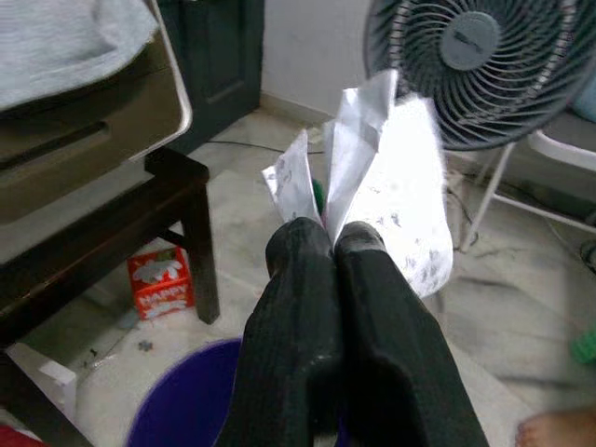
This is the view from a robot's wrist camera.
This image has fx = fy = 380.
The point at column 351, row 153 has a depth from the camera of 10 centimetres.
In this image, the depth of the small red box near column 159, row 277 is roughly 85 centimetres.
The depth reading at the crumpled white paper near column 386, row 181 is 13 centimetres.
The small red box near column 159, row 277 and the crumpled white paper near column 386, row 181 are 81 centimetres apart.
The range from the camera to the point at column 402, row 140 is 13 centimetres.
